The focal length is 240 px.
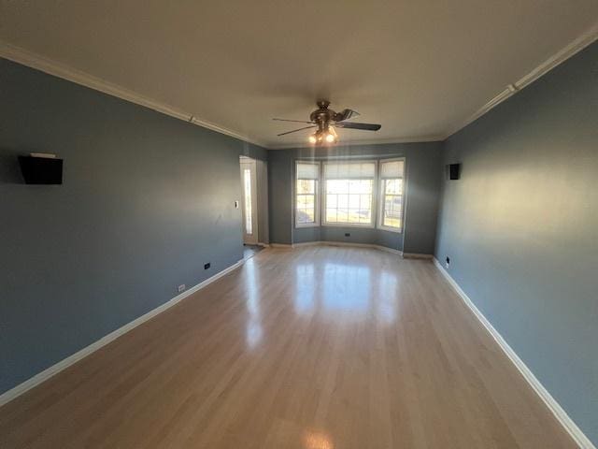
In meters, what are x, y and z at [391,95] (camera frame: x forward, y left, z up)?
(2.52, -0.99, 1.36)

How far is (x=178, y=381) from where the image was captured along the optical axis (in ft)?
6.18

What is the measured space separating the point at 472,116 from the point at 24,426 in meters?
5.18

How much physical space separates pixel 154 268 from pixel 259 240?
3410 mm

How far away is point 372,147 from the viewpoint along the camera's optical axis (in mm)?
5133

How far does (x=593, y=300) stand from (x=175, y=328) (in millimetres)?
3372

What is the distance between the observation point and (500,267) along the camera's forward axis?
241cm

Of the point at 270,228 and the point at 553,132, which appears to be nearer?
the point at 553,132

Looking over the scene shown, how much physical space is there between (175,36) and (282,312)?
2725mm

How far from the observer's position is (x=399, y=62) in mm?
1828

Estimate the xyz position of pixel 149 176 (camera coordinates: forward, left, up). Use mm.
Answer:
(2688, 1697, 544)

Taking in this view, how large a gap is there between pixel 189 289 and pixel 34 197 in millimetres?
1973

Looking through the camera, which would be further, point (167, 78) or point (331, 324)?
point (331, 324)

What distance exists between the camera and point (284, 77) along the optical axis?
206 centimetres

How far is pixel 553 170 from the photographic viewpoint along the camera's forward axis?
1.74 meters

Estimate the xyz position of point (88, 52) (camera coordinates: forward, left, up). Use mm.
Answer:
(1713, 1519, 1236)

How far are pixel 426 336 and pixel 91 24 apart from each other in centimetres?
361

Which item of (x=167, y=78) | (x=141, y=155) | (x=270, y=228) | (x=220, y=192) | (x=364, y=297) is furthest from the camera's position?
(x=270, y=228)

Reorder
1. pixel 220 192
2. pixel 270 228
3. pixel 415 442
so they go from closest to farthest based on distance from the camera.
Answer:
pixel 415 442 → pixel 220 192 → pixel 270 228

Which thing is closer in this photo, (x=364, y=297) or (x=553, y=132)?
(x=553, y=132)

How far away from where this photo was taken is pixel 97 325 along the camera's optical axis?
2242 mm

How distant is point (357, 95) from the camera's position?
2.49 meters

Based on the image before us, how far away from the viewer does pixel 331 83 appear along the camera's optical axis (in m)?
2.18
